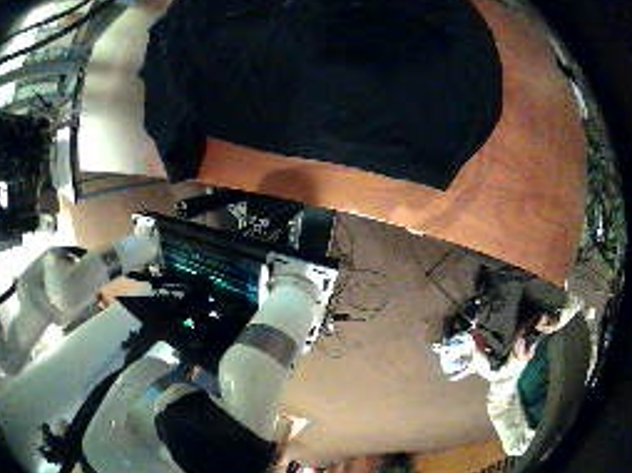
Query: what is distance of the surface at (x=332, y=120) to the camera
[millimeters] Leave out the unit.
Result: 202
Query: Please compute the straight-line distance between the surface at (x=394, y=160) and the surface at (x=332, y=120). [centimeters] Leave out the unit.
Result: 8.4
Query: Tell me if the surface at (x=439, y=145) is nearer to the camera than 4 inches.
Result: no
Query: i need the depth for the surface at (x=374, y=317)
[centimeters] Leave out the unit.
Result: 118.3
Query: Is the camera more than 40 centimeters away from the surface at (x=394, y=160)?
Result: no
